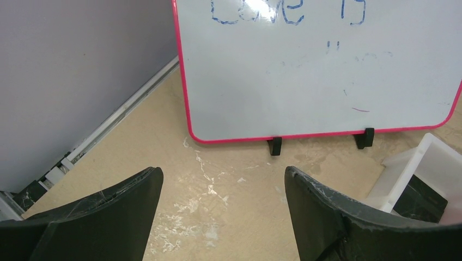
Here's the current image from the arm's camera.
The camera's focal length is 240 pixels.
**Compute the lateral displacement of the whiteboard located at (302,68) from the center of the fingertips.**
Something like 10.2cm to the right.

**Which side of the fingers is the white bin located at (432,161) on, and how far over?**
Roughly 30.4cm to the right.

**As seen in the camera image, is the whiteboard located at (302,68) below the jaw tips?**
No.

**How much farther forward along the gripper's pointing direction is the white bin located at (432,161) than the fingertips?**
Approximately 12.0cm.

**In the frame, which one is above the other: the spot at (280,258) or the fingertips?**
The fingertips appear above the spot at (280,258) in the frame.

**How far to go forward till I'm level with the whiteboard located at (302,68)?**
Close to 20.3cm.

